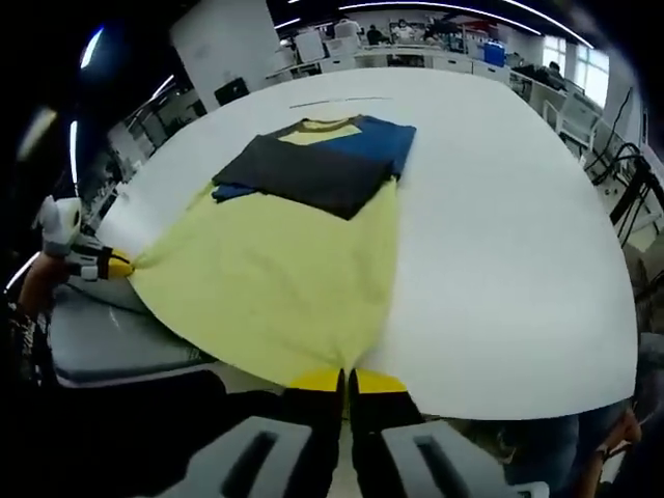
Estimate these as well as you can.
> From the camera, how far is the surface at (247, 270), in cm? Answer in a sentence.
The range from the camera to the surface at (247, 270) is 18.9 centimeters.
> Range to the surface at (306, 120), in cm? Answer in a sentence.
The camera's distance to the surface at (306, 120) comes out to 38.6 centimeters.
> Work out which of the surface at (205, 321) and the surface at (477, 108) is closer to the camera. Answer in a sentence.
Looking at the surface at (205, 321) and the surface at (477, 108), the camera sits closer to the surface at (205, 321).
